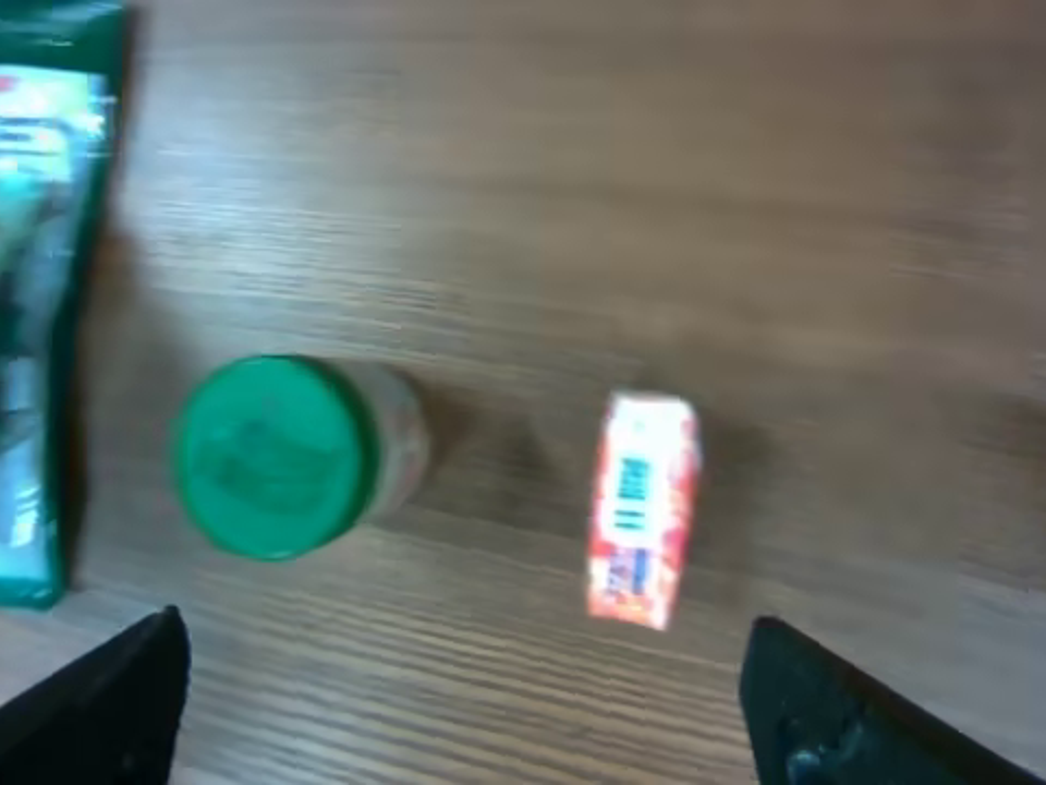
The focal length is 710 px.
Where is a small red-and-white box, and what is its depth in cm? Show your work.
Pixel: (648, 506)
Endpoints: (626, 623), (657, 396)
Size in the image = √((657 − 626)² + (623 − 396)²) = 229 px
Actual size ≈ 7.4 cm
Distance = focal length × actual size / size in the image = 710 × 7.4 / 229 = 22.9 cm
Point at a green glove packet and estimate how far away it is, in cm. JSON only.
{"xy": [38, 260], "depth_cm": 32.0}
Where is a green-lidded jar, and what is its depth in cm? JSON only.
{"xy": [280, 454], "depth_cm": 22.1}
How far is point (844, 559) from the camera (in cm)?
26.0
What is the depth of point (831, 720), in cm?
7.2
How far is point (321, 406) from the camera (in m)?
0.22
